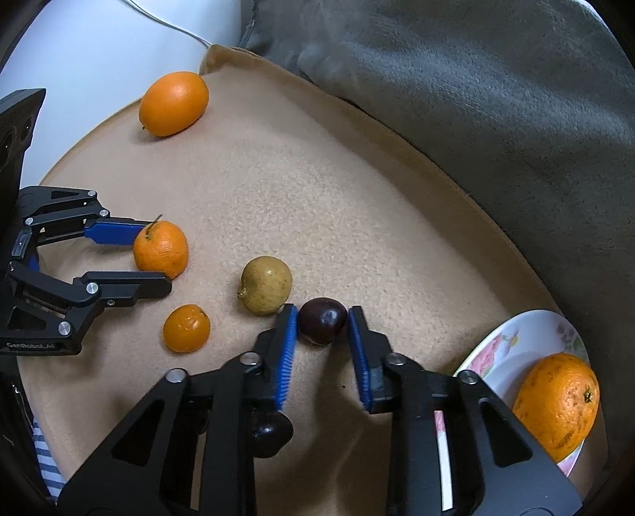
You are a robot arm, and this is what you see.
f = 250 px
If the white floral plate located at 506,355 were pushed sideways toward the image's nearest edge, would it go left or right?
right
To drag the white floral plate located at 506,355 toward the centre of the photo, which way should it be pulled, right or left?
left
